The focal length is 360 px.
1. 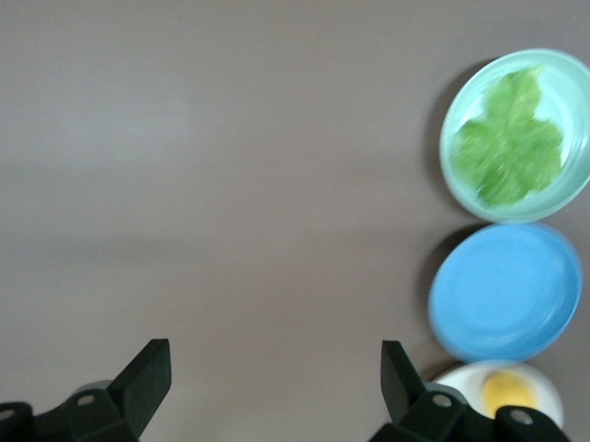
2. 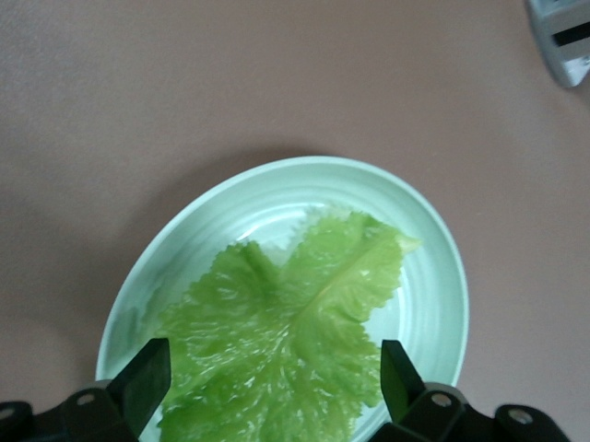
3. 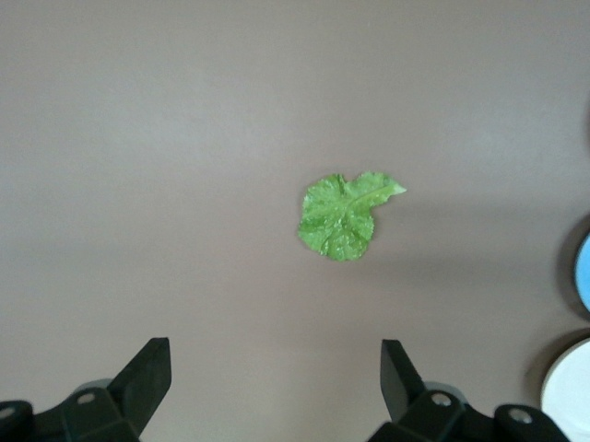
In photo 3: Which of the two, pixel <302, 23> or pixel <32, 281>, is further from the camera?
Pixel <32, 281>.
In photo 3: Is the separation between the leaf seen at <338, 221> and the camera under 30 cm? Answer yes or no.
No.
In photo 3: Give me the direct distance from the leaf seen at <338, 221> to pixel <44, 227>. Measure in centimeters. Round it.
48 cm.
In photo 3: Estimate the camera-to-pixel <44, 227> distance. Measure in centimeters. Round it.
58 cm.
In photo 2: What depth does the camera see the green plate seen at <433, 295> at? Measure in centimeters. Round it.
21 cm.
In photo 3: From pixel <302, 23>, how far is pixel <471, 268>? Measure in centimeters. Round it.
44 cm.
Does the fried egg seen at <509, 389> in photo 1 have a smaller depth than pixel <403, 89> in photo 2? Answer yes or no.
No.
